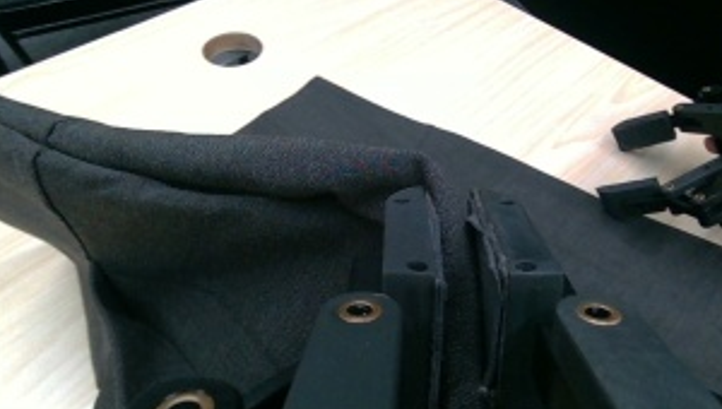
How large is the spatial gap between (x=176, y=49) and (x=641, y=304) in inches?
15.99

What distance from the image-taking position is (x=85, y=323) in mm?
297

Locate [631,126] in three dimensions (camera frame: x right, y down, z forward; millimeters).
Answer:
(200, -58, 368)

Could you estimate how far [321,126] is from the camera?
395mm

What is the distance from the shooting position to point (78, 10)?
940mm

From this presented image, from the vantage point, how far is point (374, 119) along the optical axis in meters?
0.399

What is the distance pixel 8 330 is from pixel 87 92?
0.199 m

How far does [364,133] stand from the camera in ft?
1.279

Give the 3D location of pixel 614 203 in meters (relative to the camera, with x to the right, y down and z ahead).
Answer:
(0.166, -0.001, 0.326)

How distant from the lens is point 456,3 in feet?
1.678

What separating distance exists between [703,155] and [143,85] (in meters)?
0.442

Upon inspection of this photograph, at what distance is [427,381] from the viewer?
85 mm

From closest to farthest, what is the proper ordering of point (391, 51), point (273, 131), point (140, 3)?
1. point (273, 131)
2. point (391, 51)
3. point (140, 3)

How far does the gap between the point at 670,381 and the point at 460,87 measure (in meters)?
0.395

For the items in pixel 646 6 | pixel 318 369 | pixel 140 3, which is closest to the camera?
pixel 318 369

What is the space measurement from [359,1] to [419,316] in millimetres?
478

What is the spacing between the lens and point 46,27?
0.955 metres

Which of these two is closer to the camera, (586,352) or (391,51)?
(586,352)

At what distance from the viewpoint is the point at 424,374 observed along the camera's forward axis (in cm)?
8.5

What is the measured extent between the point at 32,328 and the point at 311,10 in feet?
1.137

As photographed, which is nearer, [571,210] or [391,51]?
[571,210]

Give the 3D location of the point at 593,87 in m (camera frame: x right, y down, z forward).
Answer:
(0.200, -0.101, 0.433)

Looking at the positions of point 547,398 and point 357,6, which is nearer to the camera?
point 547,398
